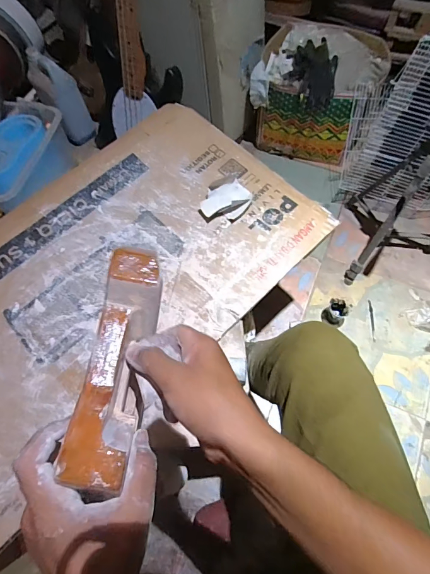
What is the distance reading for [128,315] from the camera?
1.010 ft

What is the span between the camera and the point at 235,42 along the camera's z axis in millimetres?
1096

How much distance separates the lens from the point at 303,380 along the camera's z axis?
0.426 meters

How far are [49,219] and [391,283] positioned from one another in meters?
1.007

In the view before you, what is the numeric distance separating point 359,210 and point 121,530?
4.099 ft

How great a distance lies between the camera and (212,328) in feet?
2.236

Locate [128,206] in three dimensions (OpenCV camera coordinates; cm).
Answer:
(-19.0, -17.8, 79.3)

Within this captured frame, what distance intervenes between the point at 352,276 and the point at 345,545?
985mm

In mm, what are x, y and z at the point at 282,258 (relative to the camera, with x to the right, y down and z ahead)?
(136, -57, 729)

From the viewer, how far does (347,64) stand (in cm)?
114.9

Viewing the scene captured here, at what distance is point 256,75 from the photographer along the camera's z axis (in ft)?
3.828

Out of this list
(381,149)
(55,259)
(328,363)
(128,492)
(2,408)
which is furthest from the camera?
(381,149)

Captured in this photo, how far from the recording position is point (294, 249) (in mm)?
734

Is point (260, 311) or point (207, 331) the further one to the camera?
point (260, 311)

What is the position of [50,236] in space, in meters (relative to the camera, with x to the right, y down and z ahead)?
(-0.351, -0.107, 0.767)

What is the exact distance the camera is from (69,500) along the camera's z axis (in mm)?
237

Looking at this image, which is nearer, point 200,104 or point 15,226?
point 15,226

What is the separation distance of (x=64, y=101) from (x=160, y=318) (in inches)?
40.05

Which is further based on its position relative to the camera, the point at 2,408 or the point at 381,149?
the point at 381,149

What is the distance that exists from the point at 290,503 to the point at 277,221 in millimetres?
590

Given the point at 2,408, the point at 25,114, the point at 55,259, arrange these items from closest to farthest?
1. the point at 2,408
2. the point at 55,259
3. the point at 25,114

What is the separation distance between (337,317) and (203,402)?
0.899m

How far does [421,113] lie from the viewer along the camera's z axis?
0.941 metres
